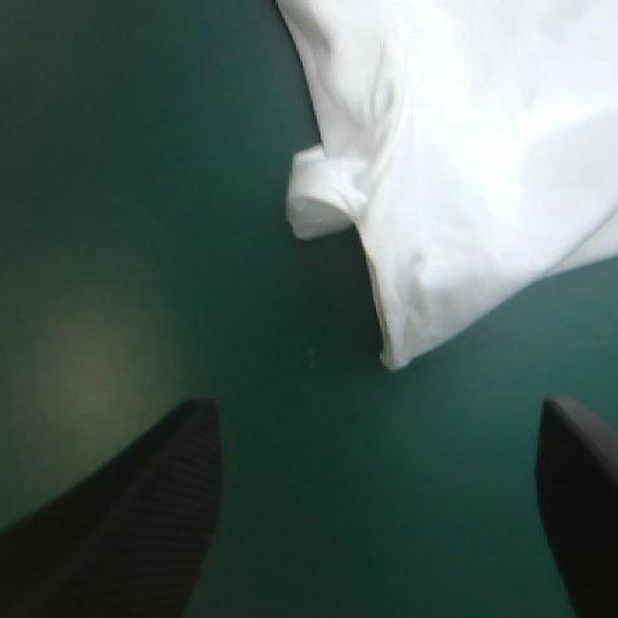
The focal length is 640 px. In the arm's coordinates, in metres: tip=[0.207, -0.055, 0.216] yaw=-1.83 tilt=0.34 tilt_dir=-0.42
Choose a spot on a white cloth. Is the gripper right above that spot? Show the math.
White cloth: at (514, 142)
Where the gripper would land: (363, 347)
Gap right in the image ≈ 0.058 m
Gap up in the image ≈ 0.077 m
Image right, in the arm's axes = (cos(yaw), sin(yaw)) = (cos(-1.83), sin(-1.83)) = (-0.256, -0.967)
Image up, in the arm's axes = (-sin(yaw), cos(yaw)) = (0.967, -0.256)
Move = gap right * image right + gap up * image up = 0.058 * (-0.256, -0.967) + 0.077 * (0.967, -0.256) = (0.060, -0.076) m
Target = tip + move = (0.207, -0.055) + (0.060, -0.076) = (0.267, -0.131) m
Distance to move = sqrt(0.060^2 + (-0.076)^2) = 0.097 m
Lined up (within 0.02 m)? 0.097 >= 0.02, so no
